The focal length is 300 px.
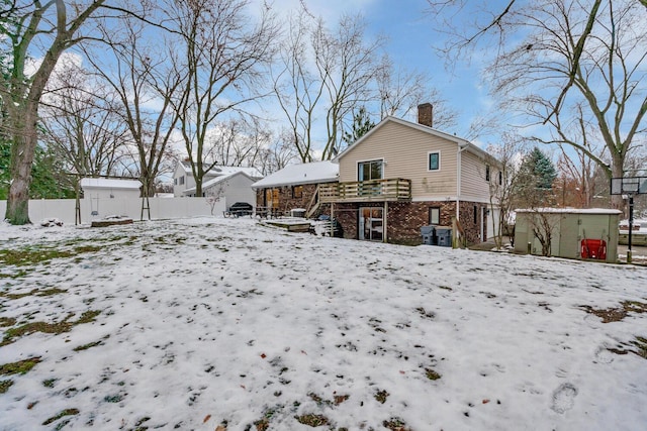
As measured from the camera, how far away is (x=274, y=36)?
17578 millimetres

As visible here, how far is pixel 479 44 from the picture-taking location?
6.38 m

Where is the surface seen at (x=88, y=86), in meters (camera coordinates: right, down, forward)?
(-12.78, -7.04, 16.41)

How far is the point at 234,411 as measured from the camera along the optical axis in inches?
76.4

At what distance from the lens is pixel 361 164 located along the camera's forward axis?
17516 mm

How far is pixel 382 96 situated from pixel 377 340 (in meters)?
29.6

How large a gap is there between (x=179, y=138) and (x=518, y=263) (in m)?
24.8

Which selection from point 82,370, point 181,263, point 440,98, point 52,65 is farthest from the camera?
point 440,98

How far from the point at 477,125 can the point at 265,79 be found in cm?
1535

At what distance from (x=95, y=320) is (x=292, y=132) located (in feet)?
106

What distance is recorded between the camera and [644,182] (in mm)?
8688

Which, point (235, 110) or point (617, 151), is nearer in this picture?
point (617, 151)

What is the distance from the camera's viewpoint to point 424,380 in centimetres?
226

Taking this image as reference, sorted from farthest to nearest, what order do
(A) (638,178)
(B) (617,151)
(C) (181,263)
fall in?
(B) (617,151) > (A) (638,178) > (C) (181,263)

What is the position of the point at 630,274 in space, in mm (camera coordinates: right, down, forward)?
(5525, 1056, 5434)

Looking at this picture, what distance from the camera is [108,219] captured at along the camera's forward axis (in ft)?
44.7

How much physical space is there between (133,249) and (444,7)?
27.5 feet

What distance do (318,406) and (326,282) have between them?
102 inches

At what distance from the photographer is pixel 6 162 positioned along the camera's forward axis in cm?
1681

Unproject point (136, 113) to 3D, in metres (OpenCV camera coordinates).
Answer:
(-11.62, -6.36, 18.80)

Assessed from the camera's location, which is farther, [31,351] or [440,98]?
[440,98]

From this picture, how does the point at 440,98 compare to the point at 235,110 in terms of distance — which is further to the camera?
the point at 440,98

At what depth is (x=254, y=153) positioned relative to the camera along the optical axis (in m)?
44.7
